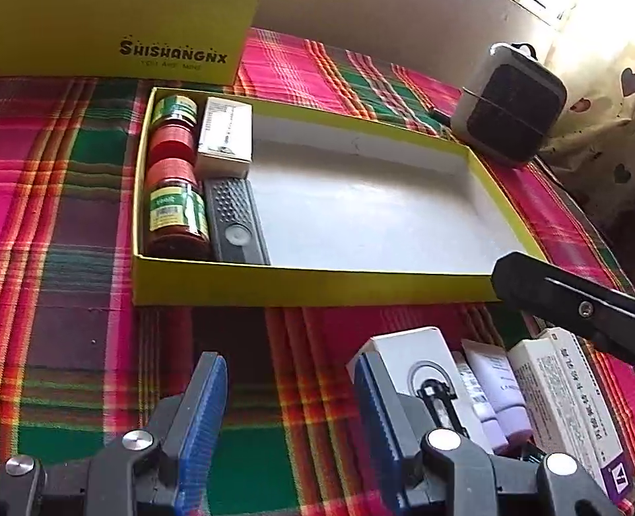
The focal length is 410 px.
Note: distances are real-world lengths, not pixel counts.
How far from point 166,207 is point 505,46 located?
1.326ft

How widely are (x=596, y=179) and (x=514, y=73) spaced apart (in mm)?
678

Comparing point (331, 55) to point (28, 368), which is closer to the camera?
point (28, 368)

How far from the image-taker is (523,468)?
7.1 cm

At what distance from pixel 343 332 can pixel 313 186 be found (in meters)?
0.11

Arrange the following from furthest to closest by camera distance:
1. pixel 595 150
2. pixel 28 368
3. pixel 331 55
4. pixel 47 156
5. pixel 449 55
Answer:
pixel 595 150
pixel 449 55
pixel 331 55
pixel 47 156
pixel 28 368

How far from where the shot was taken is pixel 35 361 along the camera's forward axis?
138 mm

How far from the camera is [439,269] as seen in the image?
0.27 metres

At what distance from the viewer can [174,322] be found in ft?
0.58

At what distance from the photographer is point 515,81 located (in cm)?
37.9

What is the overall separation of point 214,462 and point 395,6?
684 millimetres

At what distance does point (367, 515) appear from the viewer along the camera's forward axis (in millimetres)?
149

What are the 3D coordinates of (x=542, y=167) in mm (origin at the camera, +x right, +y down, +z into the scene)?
(341, -135, 535)

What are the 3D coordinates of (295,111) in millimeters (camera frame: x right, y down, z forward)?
(-15, -107, 284)

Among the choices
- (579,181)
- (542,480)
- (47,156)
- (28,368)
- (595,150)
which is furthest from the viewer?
(579,181)

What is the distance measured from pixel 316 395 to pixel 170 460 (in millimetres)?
115

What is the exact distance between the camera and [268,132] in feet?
0.95

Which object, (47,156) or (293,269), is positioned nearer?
(293,269)

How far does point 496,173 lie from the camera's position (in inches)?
16.70

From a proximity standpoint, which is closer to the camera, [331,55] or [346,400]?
[346,400]

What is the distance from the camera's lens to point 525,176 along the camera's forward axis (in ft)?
1.53

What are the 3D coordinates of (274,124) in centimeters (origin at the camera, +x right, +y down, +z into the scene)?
(-3.1, -9.8, 28.6)
